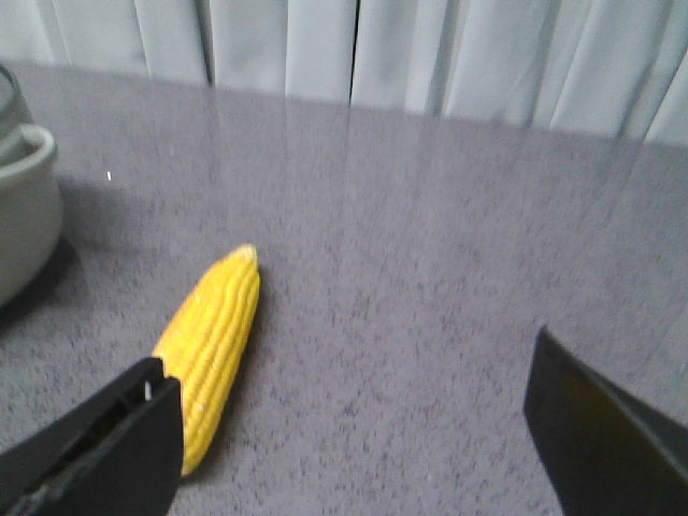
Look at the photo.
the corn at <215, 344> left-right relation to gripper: left
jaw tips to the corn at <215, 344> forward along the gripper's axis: 17.4 cm
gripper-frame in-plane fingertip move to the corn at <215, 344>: left 7.8 cm and down 9.4 cm
